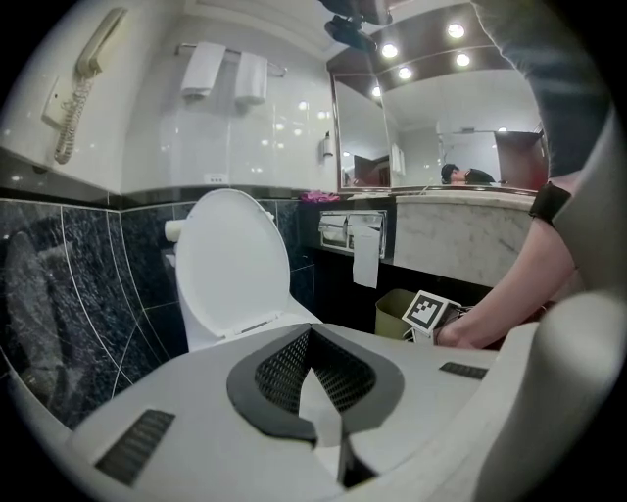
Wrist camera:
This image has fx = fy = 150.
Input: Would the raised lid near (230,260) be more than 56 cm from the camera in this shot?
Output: nope
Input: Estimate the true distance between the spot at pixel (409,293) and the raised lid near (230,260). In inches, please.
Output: about 35.0 in
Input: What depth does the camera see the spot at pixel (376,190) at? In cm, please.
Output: about 96.2 cm
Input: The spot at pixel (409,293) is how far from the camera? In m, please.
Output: about 0.735 m
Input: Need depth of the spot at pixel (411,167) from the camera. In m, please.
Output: about 0.871 m
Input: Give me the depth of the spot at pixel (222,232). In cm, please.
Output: about 41.6 cm
